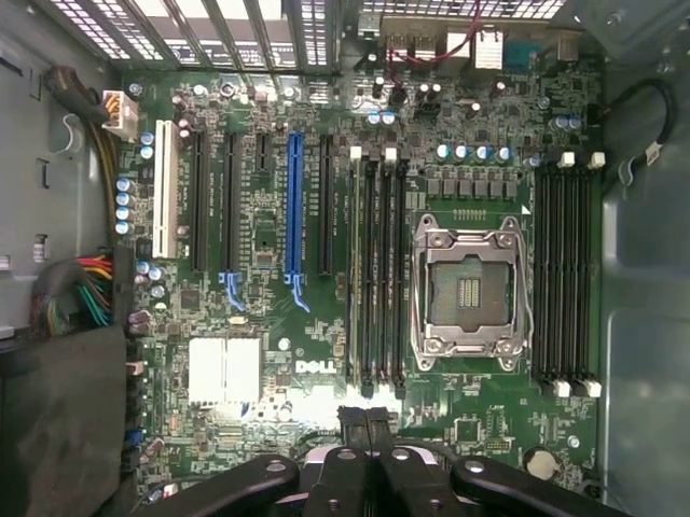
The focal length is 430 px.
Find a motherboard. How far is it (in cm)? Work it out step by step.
Position in the image: (356, 239)
Edges: (137, 271), (599, 274)
Size in pixels = sqrt((599 - 137)^2 + (274 - 271)^2) = 462 px
Actual size ≈ 31.0 cm
Distance = focal length * actual size / size in pixels = 430 * 31.0 / 462 = 28.9 cm
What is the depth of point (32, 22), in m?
0.209
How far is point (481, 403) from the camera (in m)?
0.287
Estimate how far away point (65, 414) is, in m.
0.199
